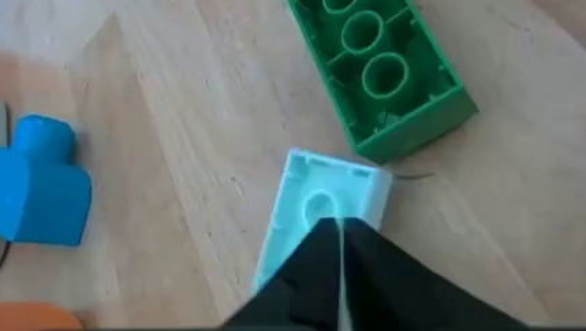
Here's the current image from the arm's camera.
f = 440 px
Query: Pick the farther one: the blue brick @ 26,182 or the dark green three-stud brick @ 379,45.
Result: The blue brick
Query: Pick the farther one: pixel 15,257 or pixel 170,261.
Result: Pixel 15,257
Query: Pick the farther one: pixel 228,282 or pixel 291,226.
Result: Pixel 228,282
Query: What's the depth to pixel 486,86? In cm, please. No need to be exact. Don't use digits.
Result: Twelve centimetres
